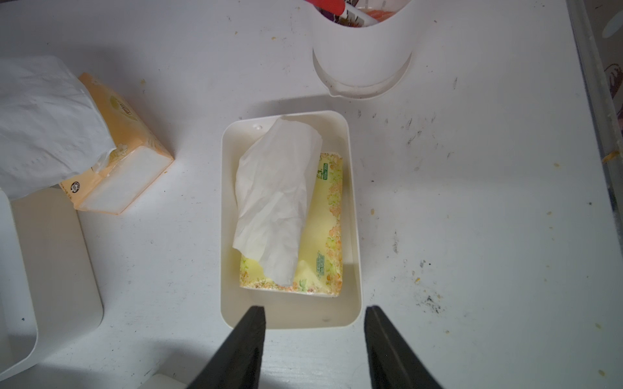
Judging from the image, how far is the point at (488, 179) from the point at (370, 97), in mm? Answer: Approximately 159 mm.
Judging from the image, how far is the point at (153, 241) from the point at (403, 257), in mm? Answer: Approximately 296 mm.
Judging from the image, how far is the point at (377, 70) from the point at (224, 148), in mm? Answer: Approximately 170 mm.
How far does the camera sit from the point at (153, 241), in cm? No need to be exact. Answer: Its depth is about 27 cm.
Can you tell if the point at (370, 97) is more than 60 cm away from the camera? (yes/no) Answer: no
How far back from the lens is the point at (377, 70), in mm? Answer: The camera is 221 mm from the point at (377, 70).
